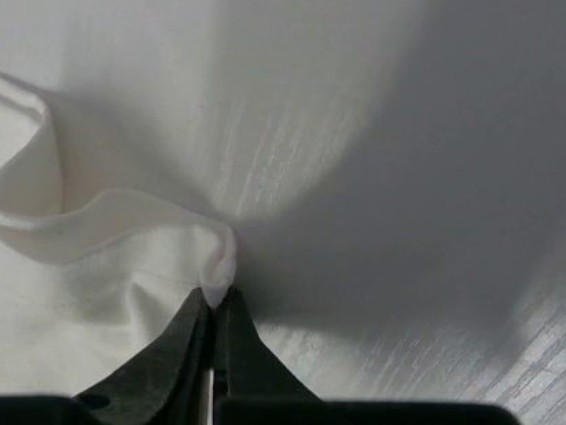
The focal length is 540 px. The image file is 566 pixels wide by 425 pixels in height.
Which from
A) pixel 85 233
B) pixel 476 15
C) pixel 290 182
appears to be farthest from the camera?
pixel 85 233

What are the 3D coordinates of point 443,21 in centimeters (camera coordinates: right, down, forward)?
(3.0, -3.5, 10.4)

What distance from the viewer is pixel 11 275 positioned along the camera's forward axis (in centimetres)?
16.4

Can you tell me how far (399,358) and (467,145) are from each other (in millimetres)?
55

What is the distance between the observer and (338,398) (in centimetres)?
15.0

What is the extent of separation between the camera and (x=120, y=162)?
0.148m

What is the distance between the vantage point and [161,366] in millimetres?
88

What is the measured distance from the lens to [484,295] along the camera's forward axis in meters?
0.119

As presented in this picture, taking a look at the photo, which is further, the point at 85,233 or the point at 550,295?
the point at 85,233

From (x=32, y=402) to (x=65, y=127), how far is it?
134 mm

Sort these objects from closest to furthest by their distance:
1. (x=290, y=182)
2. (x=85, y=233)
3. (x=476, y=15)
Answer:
(x=476, y=15) → (x=290, y=182) → (x=85, y=233)

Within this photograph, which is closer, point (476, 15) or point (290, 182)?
point (476, 15)

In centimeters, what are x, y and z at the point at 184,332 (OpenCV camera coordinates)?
(-2.0, 2.4, 10.6)

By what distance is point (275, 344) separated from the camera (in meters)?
0.148

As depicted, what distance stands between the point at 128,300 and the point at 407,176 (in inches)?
3.52

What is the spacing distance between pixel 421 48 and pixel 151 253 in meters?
0.086

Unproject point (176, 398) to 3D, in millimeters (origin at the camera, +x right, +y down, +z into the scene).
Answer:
(-16, 27, 77)

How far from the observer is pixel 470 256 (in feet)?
0.386

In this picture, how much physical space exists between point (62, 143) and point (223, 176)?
5.4 centimetres

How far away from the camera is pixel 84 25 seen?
13.7 cm

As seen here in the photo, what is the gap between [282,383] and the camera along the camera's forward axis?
0.083 metres
